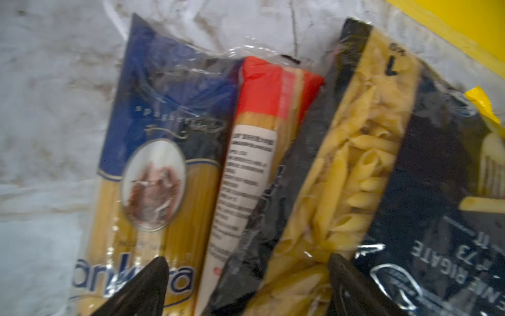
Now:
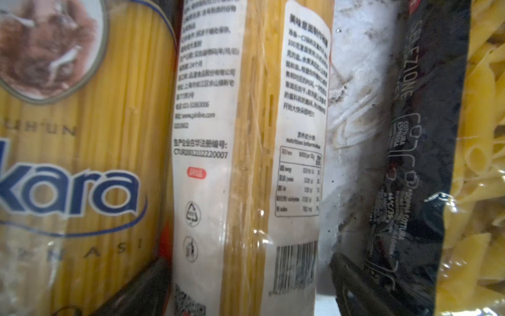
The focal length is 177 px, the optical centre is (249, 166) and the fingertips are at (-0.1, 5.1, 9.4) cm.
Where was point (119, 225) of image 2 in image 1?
[181, 299]
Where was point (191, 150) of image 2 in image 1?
[219, 256]
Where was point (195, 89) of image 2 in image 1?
[228, 215]
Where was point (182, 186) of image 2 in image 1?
[209, 278]
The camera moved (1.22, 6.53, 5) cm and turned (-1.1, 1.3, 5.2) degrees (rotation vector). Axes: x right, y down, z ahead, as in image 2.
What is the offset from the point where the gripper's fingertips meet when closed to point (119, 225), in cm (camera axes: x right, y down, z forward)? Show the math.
Match in image 1: (181, 299)
Lens distortion: small, but non-square pixels can throw off triangulation
Depth by eye ≈ 7.4 cm
Right of the camera ≈ -5.4 cm
Down from the camera ≈ 2.3 cm
Offset = (right, down, depth) - fingertips = (-5.4, 2.3, 7.4) - (-0.1, 5.1, 9.4) = (-5.3, -2.8, -2.0) cm
Would the fingertips close on that exact spot? no
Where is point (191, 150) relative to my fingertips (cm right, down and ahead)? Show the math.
Match in image 1: (219, 256)
Lens distortion: small, but non-square pixels can throw off triangulation
Depth by eye ≈ 8.0 cm
Right of the camera = (x - centre x) × depth / focal length = (191 - 249) × 8.0 / 177 = -2.6 cm
Down from the camera = (y - centre y) × depth / focal length = (150 - 166) × 8.0 / 177 = -0.7 cm
Offset = (right, down, depth) - fingertips = (-2.6, -0.7, 8.0) - (-0.1, 5.1, 9.4) = (-2.5, -5.8, -1.4) cm
Would the fingertips close on that exact spot? no
